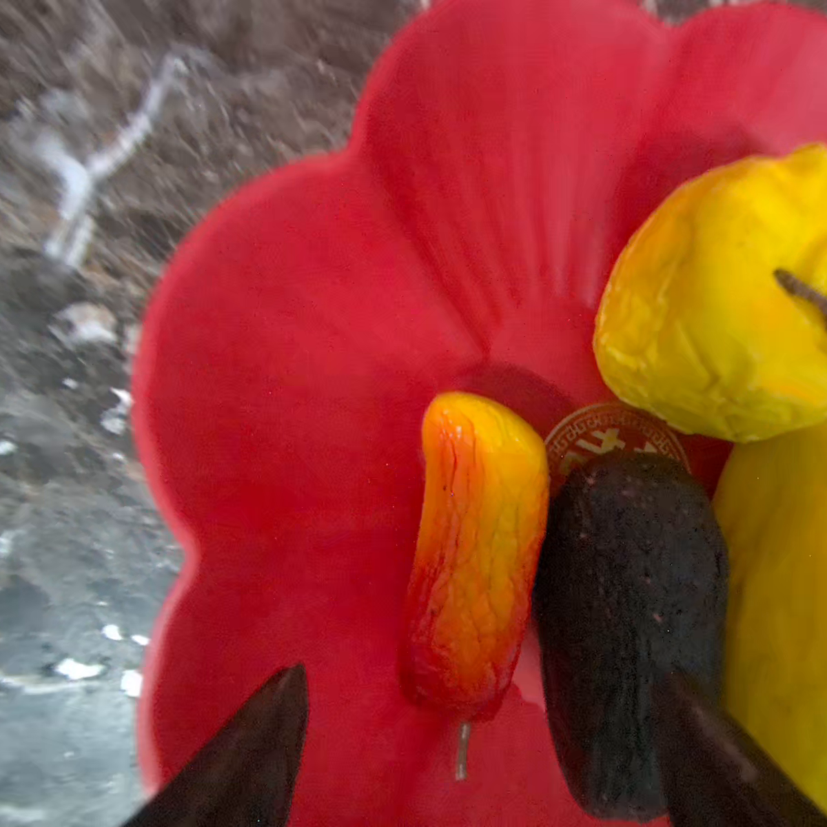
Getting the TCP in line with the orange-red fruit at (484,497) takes 0cm right and 2cm up.
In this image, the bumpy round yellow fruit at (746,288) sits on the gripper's right.
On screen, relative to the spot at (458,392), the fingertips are lower.
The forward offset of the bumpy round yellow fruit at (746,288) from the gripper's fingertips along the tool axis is 4cm.
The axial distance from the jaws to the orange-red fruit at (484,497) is 4cm.
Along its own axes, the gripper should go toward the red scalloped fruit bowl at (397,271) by 2cm left and 6cm up.
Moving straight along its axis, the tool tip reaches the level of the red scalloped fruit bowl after 7cm.
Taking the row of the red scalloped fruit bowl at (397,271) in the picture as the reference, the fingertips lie below it.
